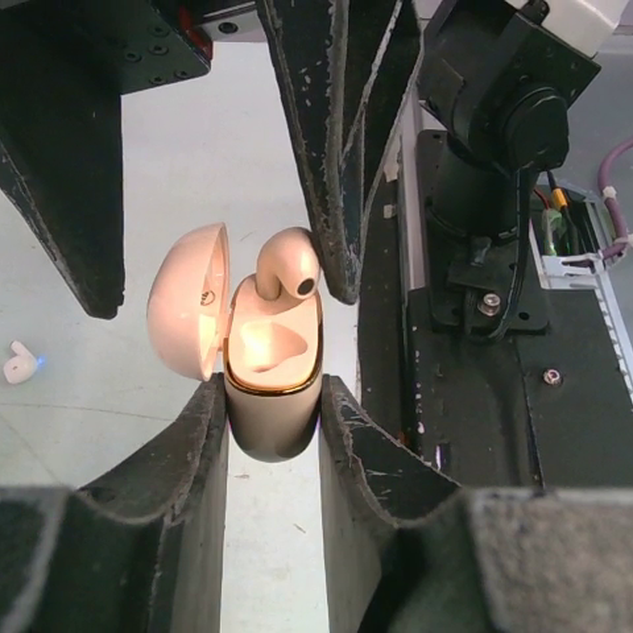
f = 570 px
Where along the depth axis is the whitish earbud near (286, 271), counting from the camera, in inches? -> 5.5 in
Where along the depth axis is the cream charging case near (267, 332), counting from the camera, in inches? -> 5.2 in
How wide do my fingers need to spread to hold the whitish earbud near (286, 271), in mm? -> 15 mm
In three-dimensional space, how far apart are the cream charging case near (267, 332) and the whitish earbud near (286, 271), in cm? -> 1.8 cm
